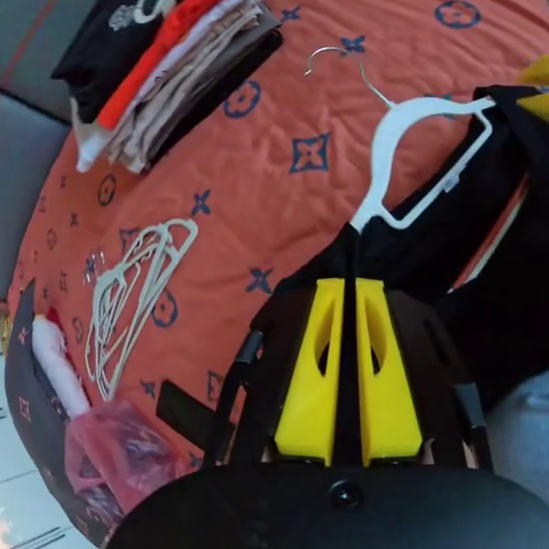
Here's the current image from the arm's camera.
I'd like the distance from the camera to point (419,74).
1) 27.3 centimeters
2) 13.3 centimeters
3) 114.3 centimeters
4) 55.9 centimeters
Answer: 1) 27.3 centimeters
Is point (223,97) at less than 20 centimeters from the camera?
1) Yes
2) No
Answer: 2) No
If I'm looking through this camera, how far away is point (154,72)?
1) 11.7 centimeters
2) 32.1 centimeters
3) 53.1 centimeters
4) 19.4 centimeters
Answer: 2) 32.1 centimeters
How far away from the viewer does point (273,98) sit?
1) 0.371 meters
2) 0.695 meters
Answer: 1) 0.371 meters
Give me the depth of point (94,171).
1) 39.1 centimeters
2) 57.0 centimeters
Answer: 2) 57.0 centimeters
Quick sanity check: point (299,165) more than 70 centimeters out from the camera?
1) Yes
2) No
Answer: 2) No
